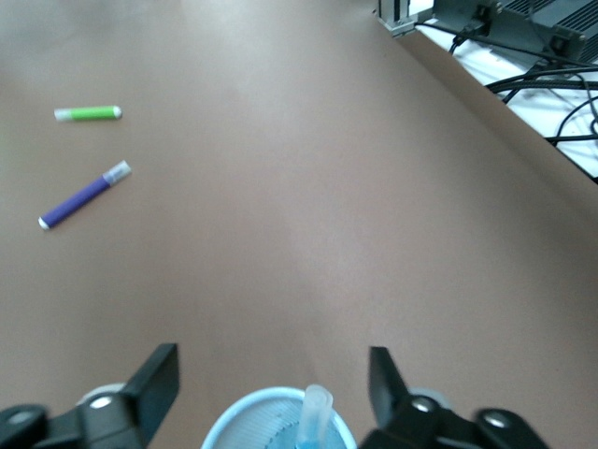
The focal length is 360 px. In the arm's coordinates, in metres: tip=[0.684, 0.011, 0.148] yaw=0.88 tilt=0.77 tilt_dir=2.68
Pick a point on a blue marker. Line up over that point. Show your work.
Blue marker: at (52, 217)
Spot straight below the gripper: (302, 384)
Offset right in the image ~ -0.342 m
Offset up in the image ~ 0.236 m
Image right, in the arm's axes = (cos(yaw), sin(yaw)) = (cos(0.88), sin(0.88)) = (0.637, 0.771)
Image up, in the arm's axes = (-sin(yaw), cos(yaw)) = (-0.771, 0.637)
Move = offset right * image right + offset up * image up = -0.342 * (0.637, 0.771) + 0.236 * (-0.771, 0.637) = (-0.400, -0.113) m
Target = tip + move = (0.684, 0.011) + (-0.400, -0.113) = (0.284, -0.102) m
Length of the move = sqrt((-0.400)**2 + (-0.113)**2) = 0.416 m
Lined up before moving (within 0.02 m)? 0.416 >= 0.02, so no
